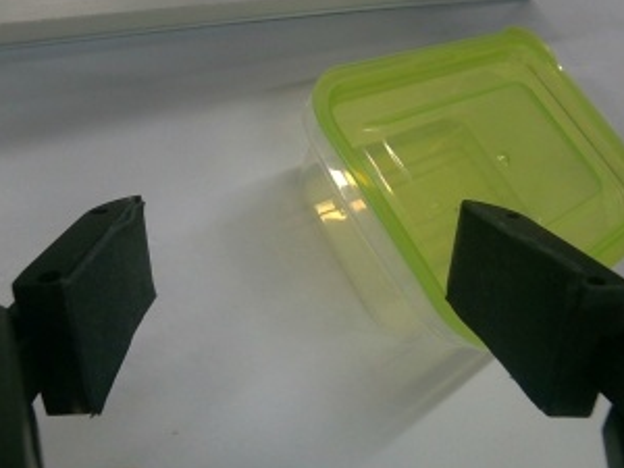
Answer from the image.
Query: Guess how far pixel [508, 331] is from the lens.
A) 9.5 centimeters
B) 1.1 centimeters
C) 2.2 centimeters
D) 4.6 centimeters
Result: A) 9.5 centimeters
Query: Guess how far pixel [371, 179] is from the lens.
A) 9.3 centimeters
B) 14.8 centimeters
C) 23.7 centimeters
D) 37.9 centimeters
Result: B) 14.8 centimeters
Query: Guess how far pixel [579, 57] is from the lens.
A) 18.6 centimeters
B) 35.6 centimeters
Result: B) 35.6 centimeters
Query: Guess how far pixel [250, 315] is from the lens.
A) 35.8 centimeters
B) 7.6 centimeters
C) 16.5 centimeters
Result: C) 16.5 centimeters
